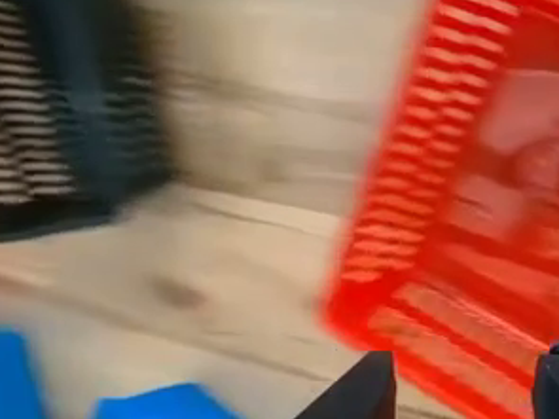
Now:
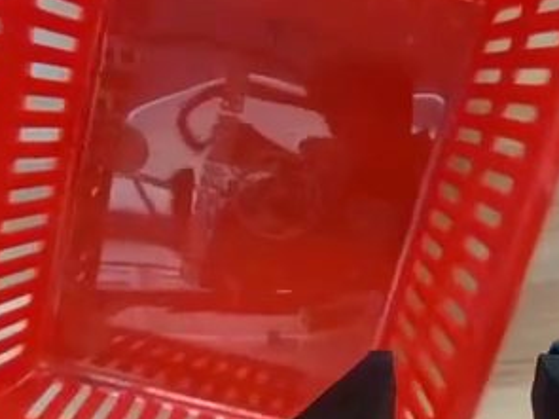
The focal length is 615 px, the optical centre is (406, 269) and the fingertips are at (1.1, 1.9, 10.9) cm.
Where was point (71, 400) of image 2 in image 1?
[418, 293]
